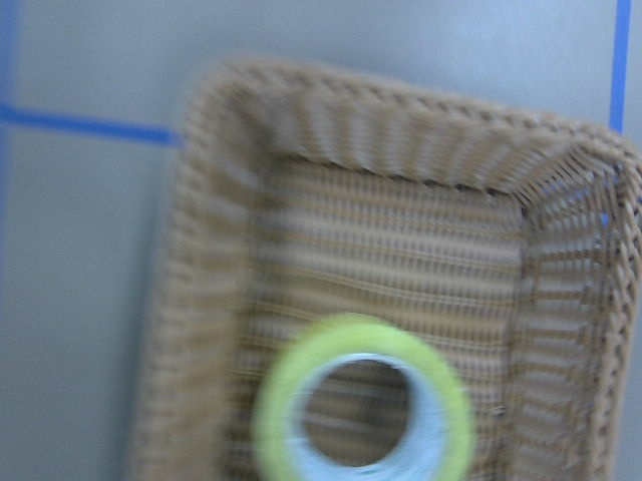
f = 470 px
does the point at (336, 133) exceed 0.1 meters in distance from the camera yes
